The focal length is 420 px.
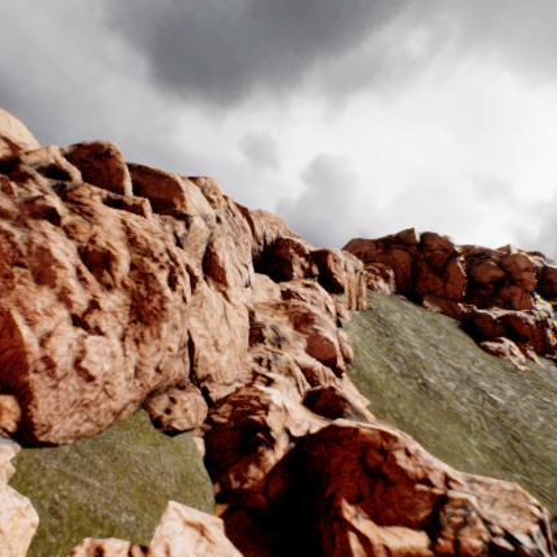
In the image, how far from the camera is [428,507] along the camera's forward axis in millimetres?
11221

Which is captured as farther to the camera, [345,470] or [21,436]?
[345,470]

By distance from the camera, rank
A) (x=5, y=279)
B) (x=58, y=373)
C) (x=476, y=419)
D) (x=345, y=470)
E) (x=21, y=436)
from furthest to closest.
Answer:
(x=476, y=419) > (x=345, y=470) > (x=5, y=279) > (x=58, y=373) > (x=21, y=436)

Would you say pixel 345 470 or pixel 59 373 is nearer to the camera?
pixel 59 373

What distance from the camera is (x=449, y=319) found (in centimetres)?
5723

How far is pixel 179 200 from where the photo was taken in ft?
59.2

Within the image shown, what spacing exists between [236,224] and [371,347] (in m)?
17.8

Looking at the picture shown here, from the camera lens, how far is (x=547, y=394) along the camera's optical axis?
4499 cm

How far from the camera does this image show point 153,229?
1411 cm

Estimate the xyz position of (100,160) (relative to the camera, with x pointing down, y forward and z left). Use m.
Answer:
(-4.58, 16.38, 7.00)

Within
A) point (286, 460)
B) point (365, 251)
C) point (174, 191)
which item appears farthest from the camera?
point (365, 251)

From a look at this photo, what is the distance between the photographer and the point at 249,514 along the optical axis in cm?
1094

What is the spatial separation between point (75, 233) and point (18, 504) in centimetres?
739

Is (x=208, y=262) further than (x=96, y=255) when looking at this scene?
Yes

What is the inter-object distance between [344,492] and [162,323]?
23.1 ft

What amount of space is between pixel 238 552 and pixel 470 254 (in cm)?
7407

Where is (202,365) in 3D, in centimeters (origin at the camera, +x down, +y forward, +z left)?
(325, 1519, 285)

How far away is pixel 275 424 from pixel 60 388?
6.80 metres

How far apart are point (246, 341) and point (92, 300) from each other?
9781mm

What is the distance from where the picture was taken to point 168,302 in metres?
12.4

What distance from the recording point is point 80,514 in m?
8.33

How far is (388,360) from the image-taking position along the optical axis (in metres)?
36.9

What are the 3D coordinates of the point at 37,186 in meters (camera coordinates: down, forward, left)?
(-2.89, 13.13, 7.66)
